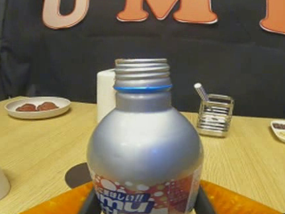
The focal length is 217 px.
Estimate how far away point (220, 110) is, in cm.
51.3
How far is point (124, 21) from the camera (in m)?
0.84
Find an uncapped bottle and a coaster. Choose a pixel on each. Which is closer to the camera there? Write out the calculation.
Uncapped bottle: pixel (145, 159), depth ~ 9.5 cm
Coaster: pixel (77, 175), depth ~ 30.0 cm
Compare the depths: 9.5 < 30.0
Answer: uncapped bottle
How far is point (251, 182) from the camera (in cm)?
29.2
